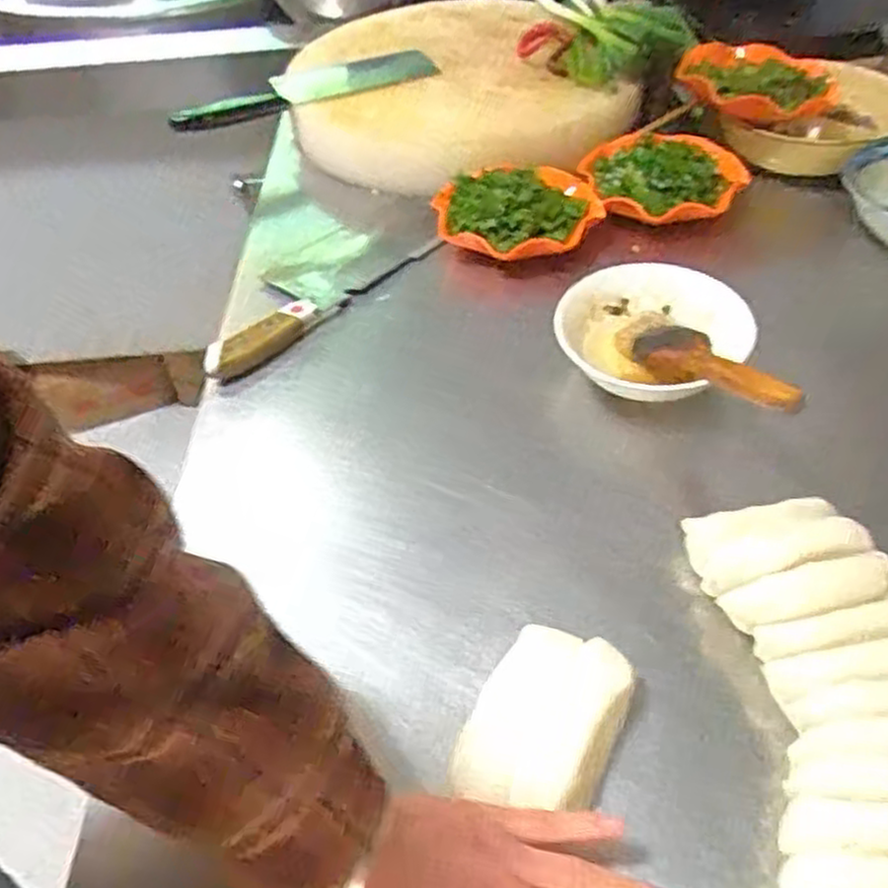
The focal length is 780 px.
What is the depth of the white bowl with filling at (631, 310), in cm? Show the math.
Opposite edges: (553, 331), (758, 331)
True size ≈ 15.8 cm
Apparent size = 758 − 553 = 205 px
Depth = focal length × true size / apparent size = 780 × 15.8 / 205 = 60.1 cm
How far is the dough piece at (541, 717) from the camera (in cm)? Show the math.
Opposite edges: (576, 636), (511, 807)
True size ≈ 9.9 cm
Apparent size = √((576 − 511)² + (807 − 636)²) = 183 px
Depth = focal length × true size / apparent size = 780 × 9.9 / 183 = 42.2 cm
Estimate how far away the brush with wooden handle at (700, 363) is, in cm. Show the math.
Opposite edges: (630, 348), (801, 392)
True size ≈ 12.4 cm
Apparent size = √((801 − 630)² + (392 − 348)²) = 177 px
Depth = focal length × true size / apparent size = 780 × 12.4 / 177 = 54.6 cm
